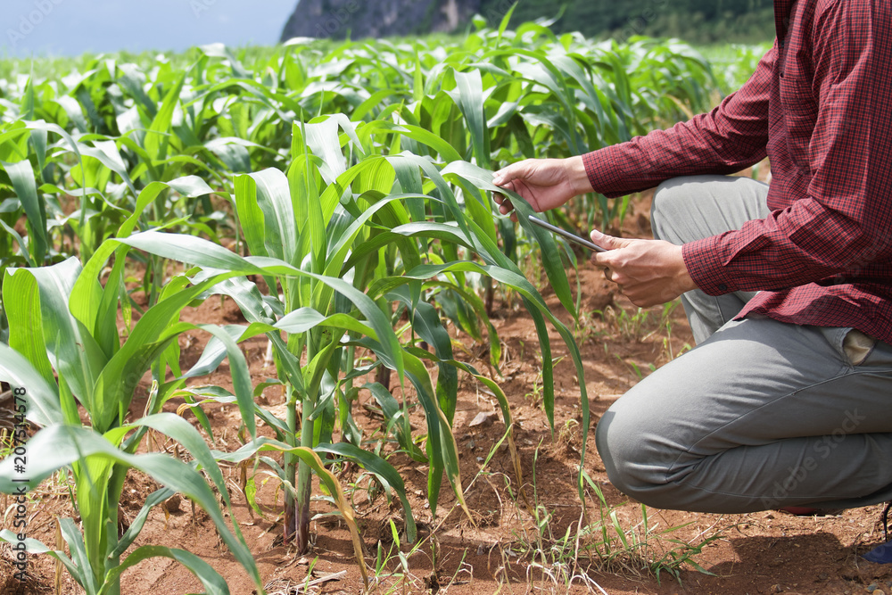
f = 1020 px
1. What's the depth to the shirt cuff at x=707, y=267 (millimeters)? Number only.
1389
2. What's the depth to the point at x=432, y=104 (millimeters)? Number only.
1821
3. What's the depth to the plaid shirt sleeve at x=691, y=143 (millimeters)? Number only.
1709
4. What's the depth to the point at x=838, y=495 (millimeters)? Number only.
1436
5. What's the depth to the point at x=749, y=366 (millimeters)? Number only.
1388
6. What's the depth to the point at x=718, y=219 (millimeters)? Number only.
1649
